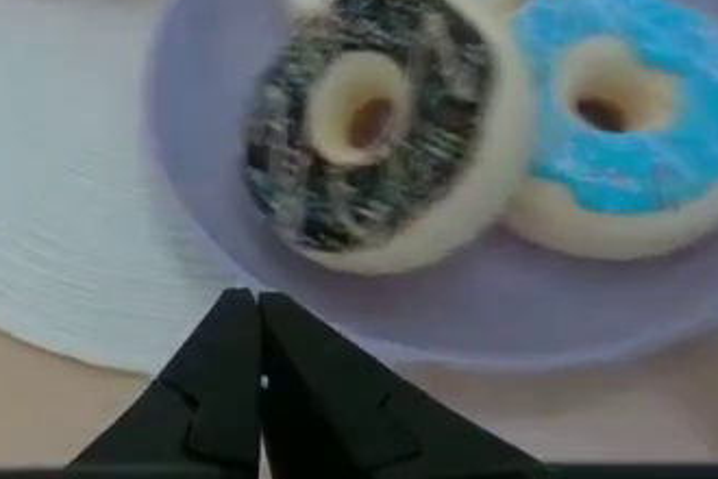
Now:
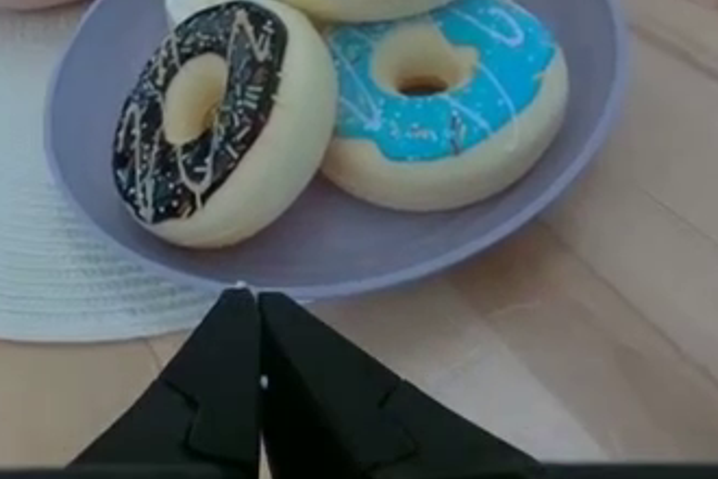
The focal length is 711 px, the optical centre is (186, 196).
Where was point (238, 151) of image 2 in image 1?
[426, 188]
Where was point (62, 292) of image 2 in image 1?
[167, 315]
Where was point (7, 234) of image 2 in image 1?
[94, 236]
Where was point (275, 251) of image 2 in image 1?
[422, 290]
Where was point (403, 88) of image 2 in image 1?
[586, 117]
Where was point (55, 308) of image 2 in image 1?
[161, 333]
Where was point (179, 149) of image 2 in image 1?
[341, 174]
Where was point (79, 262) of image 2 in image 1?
[184, 279]
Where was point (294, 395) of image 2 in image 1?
on the gripper
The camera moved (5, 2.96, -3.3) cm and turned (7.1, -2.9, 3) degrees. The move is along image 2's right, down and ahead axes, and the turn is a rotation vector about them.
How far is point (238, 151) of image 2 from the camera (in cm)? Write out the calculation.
Match in image 1: (426, 188)
Lens distortion: small
With the camera's turn undone = (426, 188) rotated by (-7.1, 2.9, -3) degrees = (470, 263)
Parallax in x = 470 - 238 = 232 px
Pixels from centre = 470 - 186 = 284 px
Depth = (focal length * move right - pixels from centre * move ahead) / parallax = (711 * 5 - 284 * (-3.3)) / 232 = (3555 - (-937.2)) / 232 = 4492.2 / 232 = 19.4 cm
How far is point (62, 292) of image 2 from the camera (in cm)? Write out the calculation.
Match in image 1: (167, 315)
Lens distortion: small
With the camera's turn undone = (167, 315) rotated by (-7.1, 2.9, -3) degrees = (212, 408)
Parallax in x = 212 - 62 = 150 px
Pixels from centre = 212 - 186 = 26 px
Depth = (focal length * move right - pixels from centre * move ahead) / parallax = (711 * 5 - 26 * (-3.3)) / 150 = (3555 - (-85.8)) / 150 = 3640.8 / 150 = 24.3 cm
